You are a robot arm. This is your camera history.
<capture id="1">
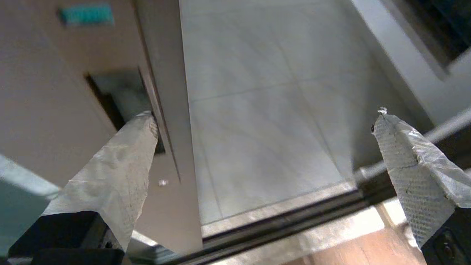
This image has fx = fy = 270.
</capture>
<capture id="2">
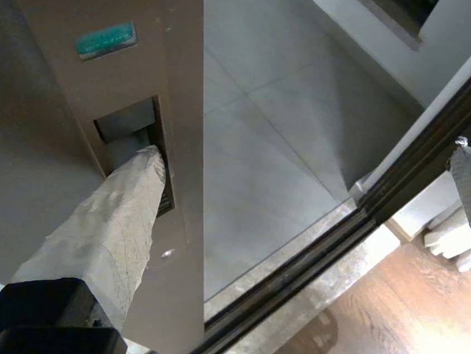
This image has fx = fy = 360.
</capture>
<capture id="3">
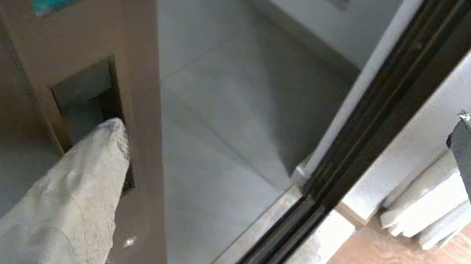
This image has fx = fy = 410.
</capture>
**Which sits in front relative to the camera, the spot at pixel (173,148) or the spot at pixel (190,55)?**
The spot at pixel (173,148)

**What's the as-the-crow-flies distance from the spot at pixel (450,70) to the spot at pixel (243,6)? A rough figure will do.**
Approx. 1.1 m

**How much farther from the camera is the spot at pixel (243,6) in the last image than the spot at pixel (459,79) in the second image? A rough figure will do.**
0.9 m

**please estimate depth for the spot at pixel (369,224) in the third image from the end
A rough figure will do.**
Approx. 1.1 m

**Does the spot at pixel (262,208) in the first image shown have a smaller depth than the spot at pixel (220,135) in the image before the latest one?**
Yes

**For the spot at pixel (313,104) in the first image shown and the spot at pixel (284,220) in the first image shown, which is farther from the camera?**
The spot at pixel (313,104) in the first image shown

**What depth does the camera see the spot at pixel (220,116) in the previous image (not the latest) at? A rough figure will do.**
Approx. 1.4 m

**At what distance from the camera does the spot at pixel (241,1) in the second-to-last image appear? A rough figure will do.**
Approx. 1.7 m

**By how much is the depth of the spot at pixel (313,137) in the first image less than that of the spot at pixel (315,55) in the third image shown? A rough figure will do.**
0.3 m

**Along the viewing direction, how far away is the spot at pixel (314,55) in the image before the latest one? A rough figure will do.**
Approx. 1.6 m

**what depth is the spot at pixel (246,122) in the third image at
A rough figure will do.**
Approx. 1.4 m

